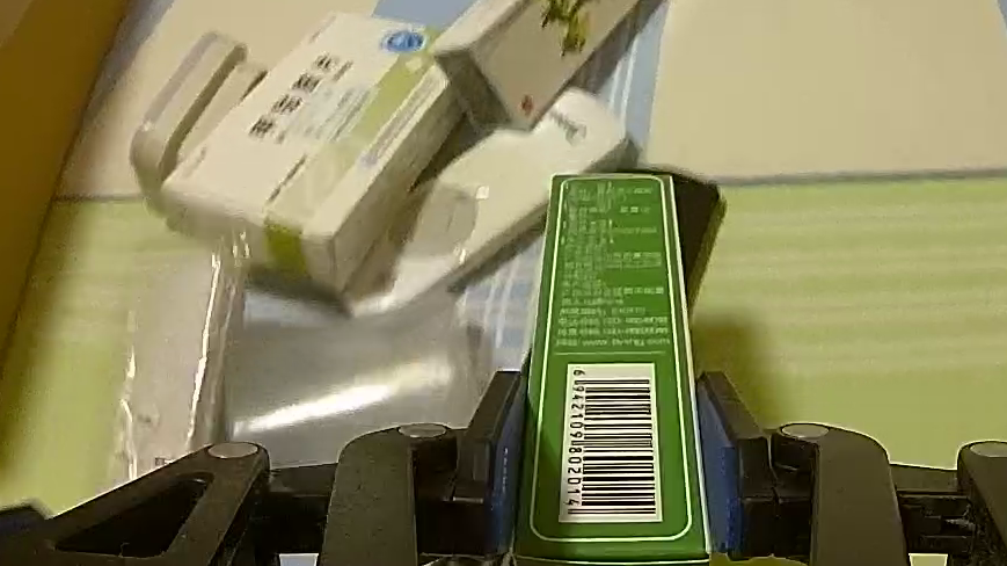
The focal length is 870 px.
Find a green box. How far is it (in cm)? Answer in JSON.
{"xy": [611, 542], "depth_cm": 11.0}
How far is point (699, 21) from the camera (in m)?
0.36
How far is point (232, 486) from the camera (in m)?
0.08
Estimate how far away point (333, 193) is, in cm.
26.9
